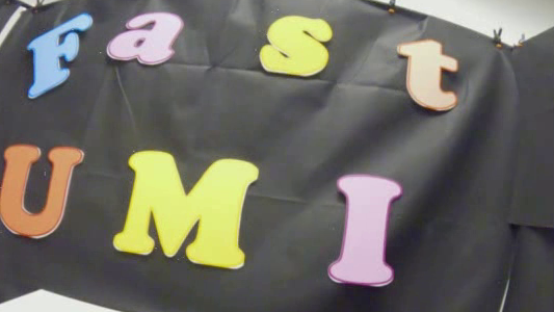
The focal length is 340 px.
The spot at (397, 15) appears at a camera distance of 96.0 cm.
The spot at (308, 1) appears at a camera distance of 98.0 cm.
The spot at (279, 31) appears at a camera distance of 95.0 cm.
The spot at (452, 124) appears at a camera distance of 82.3 cm.
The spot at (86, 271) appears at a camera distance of 75.1 cm.
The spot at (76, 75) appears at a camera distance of 92.4 cm.
